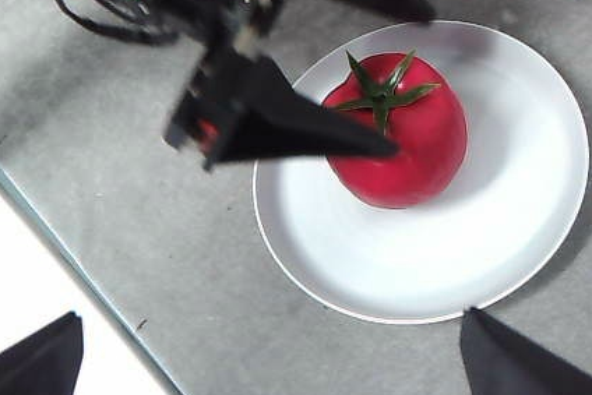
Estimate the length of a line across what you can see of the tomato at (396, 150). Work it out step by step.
Physical size: about 8.2 cm
Endpoints: (392, 53), (399, 207)
Size in pixels = sqrt((399 - 392)^2 + (207 - 53)^2) = 154 px
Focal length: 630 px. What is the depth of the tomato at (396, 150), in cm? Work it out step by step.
Depth = focal length * physical size / size in pixels = 630 * 8.2 / 154 = 33.5 cm
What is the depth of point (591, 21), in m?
0.364
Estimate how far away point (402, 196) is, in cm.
32.3
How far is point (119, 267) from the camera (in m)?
0.425
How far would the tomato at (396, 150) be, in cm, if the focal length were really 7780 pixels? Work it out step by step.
Depth = focal length * physical size / size in pixels = 7780 * 8.2 / 154 = 414.3 cm
